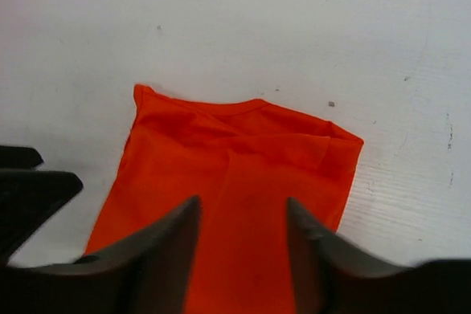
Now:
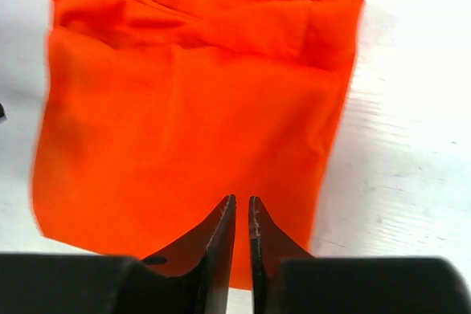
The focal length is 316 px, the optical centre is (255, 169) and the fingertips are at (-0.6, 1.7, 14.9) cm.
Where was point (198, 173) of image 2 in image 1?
[235, 241]
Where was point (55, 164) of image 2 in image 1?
[115, 224]
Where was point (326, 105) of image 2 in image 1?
[334, 203]
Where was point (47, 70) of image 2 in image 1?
[123, 153]
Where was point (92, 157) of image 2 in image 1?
[149, 221]
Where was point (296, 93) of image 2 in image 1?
[314, 193]
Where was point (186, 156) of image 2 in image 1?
[229, 227]
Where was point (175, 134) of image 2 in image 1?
[222, 211]
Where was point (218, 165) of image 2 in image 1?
[252, 236]
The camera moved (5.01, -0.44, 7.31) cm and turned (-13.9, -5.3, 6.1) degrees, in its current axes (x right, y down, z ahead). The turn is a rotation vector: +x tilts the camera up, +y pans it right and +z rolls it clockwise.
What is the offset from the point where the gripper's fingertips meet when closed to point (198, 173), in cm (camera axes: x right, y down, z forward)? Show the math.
Same point in image 1: (235, 241)
Lens distortion: small
Without the rotation = (235, 241) rotated by (13.9, 5.3, -6.1) degrees = (268, 163)
Disparity in x = 268 - 198 = 70 px
Pixels from centre = 268 - 255 = 13 px
Depth = (focal length * move right - pixels from centre * move ahead) / disparity = (316 * 5.01 - 13 * 7.31) / 70 = (1583.16 - 95.03) / 70 = 1488.13 / 70 = 21.3 cm
Right of the camera = (x - centre x) * depth / focal length = (198 - 255) * 21.3 / 316 = -3.8 cm
Down from the camera = (y - centre y) * depth / focal length = (173 - 169) * 21.3 / 316 = 0.3 cm
From the fingertips = (right, down, depth) - fingertips = (-3.8, 0.3, 21.3) - (-0.6, 1.7, 14.9) = (-3.2, -1.4, 6.4) cm
If I closed now, would that point be between the fingertips? no
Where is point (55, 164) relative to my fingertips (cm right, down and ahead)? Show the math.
Same point in image 1: (115, 224)
Lens distortion: small
Without the rotation = (115, 224) rotated by (13.9, 5.3, -6.1) degrees = (153, 159)
Disparity in x = 153 - 55 = 98 px
Pixels from centre = 153 - 255 = -102 px
Depth = (focal length * move right - pixels from centre * move ahead) / disparity = (316 * 5.01 - (-102) * 7.31) / 98 = (1583.16 - (-745.62)) / 98 = 2328.78 / 98 = 23.8 cm
Right of the camera: about -15.3 cm
Down from the camera: about -0.4 cm
From the fingertips = (right, down, depth) - fingertips = (-15.3, -0.4, 23.8) - (-0.6, 1.7, 14.9) = (-14.7, -2.1, 8.9) cm
If I closed now, would that point be between the fingertips? no
